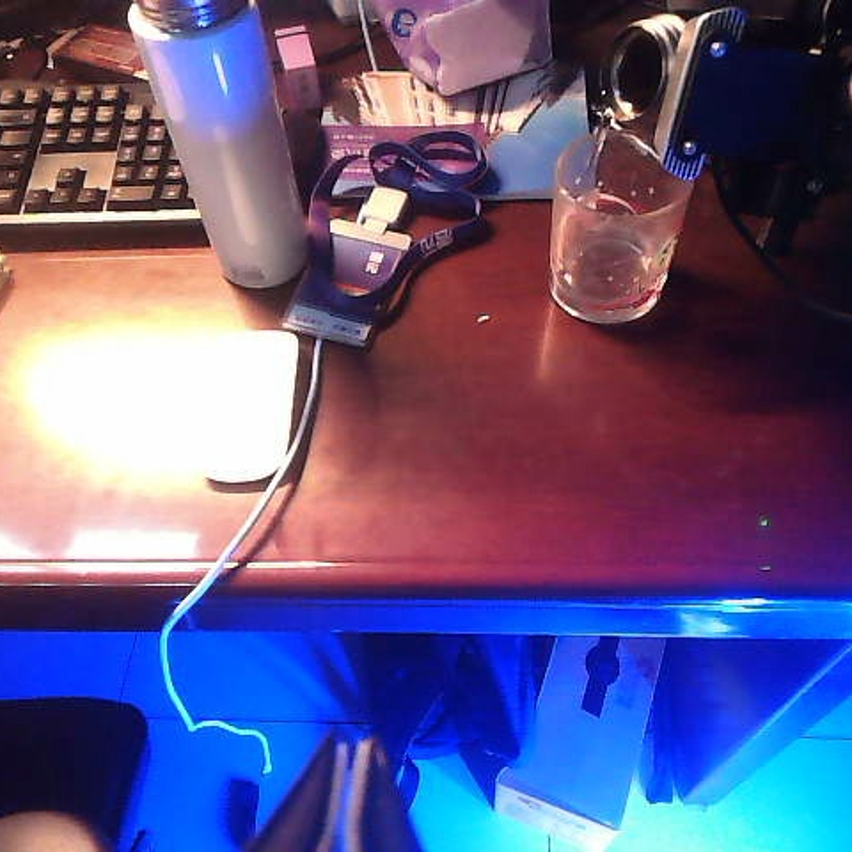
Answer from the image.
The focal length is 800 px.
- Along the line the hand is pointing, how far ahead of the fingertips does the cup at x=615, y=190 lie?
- approx. 43.2 centimetres
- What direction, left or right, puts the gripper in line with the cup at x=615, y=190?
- right
